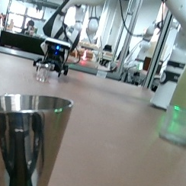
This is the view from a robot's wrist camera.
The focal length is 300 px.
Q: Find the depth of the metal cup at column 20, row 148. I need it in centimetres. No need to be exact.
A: 11
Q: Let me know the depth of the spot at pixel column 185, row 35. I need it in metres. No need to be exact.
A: 1.22
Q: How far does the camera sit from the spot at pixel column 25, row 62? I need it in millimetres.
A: 1567
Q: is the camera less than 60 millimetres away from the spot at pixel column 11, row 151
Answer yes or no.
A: No.
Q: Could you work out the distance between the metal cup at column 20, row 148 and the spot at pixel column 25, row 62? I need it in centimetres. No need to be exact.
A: 150
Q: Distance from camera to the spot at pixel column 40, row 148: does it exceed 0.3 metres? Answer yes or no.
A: No.
